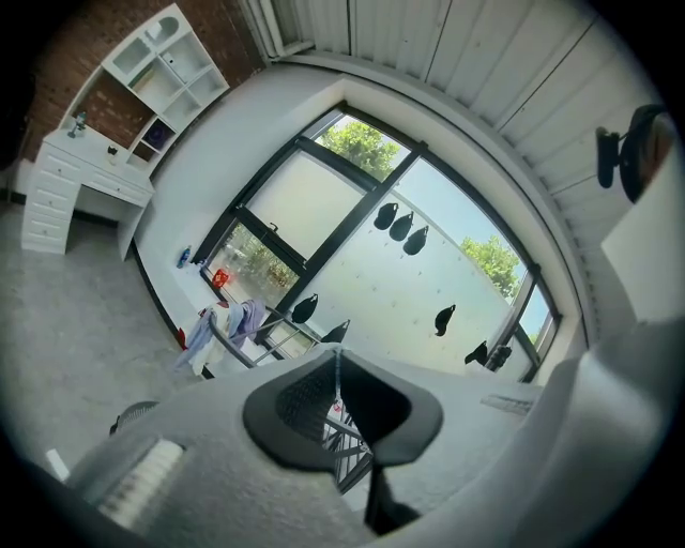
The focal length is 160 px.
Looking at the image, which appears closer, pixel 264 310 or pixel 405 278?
pixel 264 310

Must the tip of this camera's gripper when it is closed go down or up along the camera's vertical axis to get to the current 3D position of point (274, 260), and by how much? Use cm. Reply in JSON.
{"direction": "up", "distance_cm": 14.3}

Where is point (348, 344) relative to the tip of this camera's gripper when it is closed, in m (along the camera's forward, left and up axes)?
(1.066, -0.071, -0.501)

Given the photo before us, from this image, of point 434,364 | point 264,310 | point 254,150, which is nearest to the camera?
point 264,310

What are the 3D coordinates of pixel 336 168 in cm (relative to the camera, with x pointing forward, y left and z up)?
(119.8, 1.2, 84.9)

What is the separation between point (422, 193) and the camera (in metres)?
1.200

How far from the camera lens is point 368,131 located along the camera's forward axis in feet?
4.082

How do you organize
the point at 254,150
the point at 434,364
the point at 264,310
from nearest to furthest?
the point at 264,310
the point at 254,150
the point at 434,364

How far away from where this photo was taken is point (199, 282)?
1.135 metres

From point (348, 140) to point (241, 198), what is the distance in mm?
1090

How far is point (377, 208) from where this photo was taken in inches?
46.31

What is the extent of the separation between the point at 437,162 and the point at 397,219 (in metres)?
0.739

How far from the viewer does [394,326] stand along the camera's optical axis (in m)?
1.162

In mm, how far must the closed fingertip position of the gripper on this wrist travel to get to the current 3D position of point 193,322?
702

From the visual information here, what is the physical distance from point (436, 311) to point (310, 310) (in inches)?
38.47

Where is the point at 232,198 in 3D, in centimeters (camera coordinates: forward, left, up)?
(117.4, 89.9, 62.8)

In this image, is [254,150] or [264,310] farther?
[254,150]

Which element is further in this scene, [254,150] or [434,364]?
[434,364]

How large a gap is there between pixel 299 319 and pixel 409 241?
1028 millimetres

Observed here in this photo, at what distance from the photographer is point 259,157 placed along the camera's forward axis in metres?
1.096

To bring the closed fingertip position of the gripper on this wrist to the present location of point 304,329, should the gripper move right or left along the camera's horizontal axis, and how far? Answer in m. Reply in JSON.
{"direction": "left", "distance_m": 0.269}

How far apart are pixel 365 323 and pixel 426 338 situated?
0.517 m

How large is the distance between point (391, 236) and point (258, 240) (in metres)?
1.075

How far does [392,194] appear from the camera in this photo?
1.205 m

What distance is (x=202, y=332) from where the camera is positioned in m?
0.466

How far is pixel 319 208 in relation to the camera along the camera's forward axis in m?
1.203

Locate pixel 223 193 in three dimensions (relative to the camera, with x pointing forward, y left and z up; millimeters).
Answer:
(1058, 915, 628)
